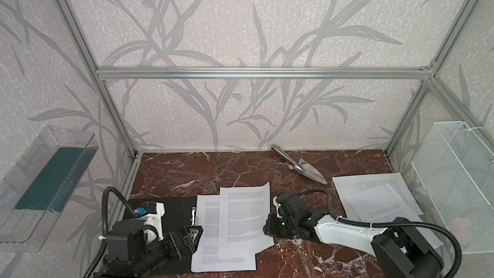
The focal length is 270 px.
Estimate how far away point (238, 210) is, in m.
1.037
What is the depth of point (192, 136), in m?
1.218
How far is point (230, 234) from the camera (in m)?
0.969
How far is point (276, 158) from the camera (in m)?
1.219
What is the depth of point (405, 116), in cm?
111.7
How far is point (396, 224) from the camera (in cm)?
52.0
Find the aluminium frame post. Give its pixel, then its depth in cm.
(125, 136), 117.4 cm
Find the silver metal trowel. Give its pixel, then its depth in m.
(300, 165), 1.177 m
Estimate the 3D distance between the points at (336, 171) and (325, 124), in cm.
21.0
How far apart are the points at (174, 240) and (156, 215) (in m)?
0.076
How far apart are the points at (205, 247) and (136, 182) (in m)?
0.440
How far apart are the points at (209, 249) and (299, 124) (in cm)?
64.5
